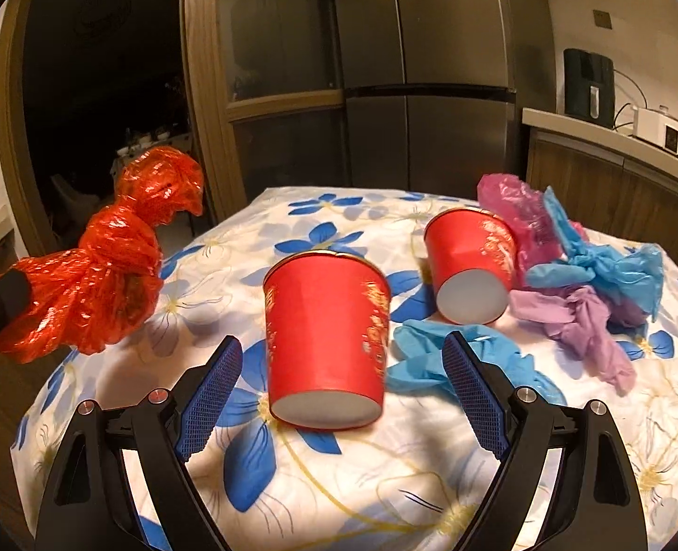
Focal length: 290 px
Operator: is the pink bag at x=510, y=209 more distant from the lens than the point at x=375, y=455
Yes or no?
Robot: Yes.
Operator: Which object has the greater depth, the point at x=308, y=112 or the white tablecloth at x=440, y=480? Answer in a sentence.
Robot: Given the point at x=308, y=112 and the white tablecloth at x=440, y=480, the farther one from the lens is the point at x=308, y=112.
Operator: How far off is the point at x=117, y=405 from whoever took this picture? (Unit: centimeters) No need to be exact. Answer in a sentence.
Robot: The distance from the camera to the point at x=117, y=405 comes out to 13 centimeters.
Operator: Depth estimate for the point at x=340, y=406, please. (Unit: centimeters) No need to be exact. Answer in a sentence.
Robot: By my estimate, the point at x=340, y=406 is 12 centimeters from the camera.
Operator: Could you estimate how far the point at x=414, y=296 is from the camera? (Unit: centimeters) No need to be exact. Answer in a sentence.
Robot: The distance from the camera to the point at x=414, y=296 is 22 centimeters.
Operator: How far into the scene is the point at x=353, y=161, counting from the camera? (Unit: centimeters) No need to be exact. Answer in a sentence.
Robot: The distance from the camera to the point at x=353, y=161 is 116 centimeters.
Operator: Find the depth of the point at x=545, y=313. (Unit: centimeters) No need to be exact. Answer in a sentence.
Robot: The distance from the camera to the point at x=545, y=313 is 16 centimeters.
